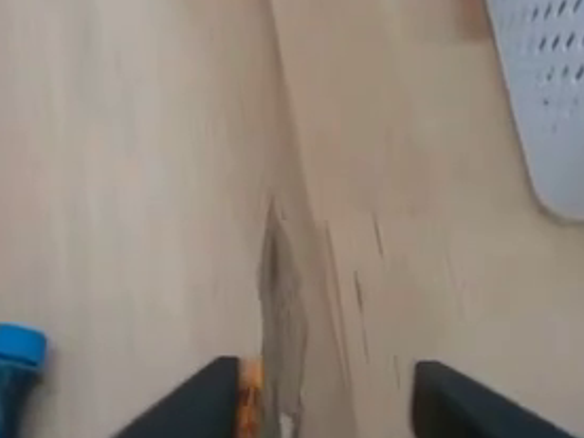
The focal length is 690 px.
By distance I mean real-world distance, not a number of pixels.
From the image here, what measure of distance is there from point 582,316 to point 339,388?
85mm

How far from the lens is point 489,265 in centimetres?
23.2

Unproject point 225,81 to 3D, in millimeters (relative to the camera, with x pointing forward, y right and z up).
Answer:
(251, -24, 49)

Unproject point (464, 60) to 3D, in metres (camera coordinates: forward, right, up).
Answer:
(0.262, 0.064, 0.059)

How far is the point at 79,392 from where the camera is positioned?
206 mm

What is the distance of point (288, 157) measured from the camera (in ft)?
0.793

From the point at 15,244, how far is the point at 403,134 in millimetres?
138

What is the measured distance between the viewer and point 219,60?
25.4 cm

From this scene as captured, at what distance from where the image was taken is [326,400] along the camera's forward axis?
0.692 ft

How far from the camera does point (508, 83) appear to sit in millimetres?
254

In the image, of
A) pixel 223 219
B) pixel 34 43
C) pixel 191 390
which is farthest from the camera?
pixel 34 43

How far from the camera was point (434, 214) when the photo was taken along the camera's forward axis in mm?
238

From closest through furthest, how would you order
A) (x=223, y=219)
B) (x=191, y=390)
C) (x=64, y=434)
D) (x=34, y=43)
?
1. (x=191, y=390)
2. (x=64, y=434)
3. (x=223, y=219)
4. (x=34, y=43)

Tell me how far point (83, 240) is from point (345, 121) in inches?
3.94

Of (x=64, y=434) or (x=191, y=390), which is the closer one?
(x=191, y=390)

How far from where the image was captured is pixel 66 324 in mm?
214

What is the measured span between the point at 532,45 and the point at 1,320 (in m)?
0.194

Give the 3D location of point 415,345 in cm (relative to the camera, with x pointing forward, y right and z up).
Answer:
(22.0, 4.0, -4.1)

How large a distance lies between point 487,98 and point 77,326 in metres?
0.166

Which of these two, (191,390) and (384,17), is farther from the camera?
(384,17)

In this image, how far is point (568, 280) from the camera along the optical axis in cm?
23.2

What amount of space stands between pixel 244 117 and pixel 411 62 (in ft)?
0.218
